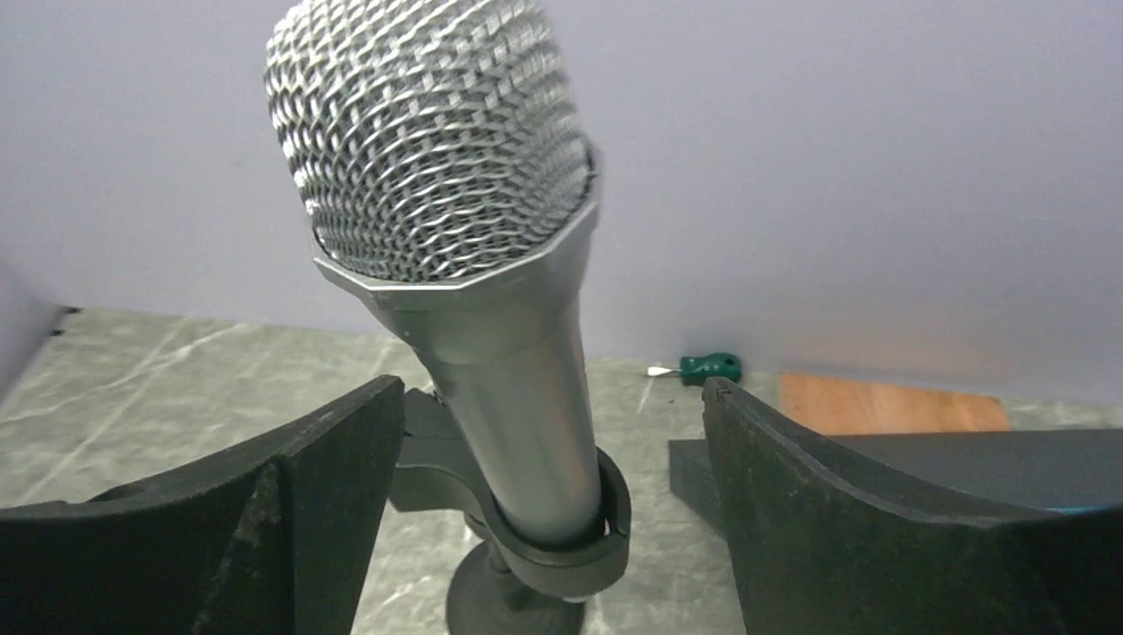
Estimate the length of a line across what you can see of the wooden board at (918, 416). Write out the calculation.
True span ≈ 21.9 cm
Edge pixels: (780, 400), (1009, 427)
Span in the image = √((1009 - 780)² + (427 - 400)²) = 231 px
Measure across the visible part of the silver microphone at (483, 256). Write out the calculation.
True span ≈ 3.9 cm
Edge pixels: (357, 296), (595, 222)
Span in the image = √((595 - 357)² + (296 - 222)²) = 249 px
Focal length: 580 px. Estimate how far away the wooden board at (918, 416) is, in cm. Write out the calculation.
Distance = focal length × true span / span in the image = 580 × 21.9 / 231 = 55.0 cm
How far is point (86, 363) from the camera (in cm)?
58.0
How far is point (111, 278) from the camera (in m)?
0.584
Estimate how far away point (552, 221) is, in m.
0.086
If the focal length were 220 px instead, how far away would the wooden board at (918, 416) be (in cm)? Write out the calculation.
Distance = focal length × true span / span in the image = 220 × 21.9 / 231 = 20.9 cm
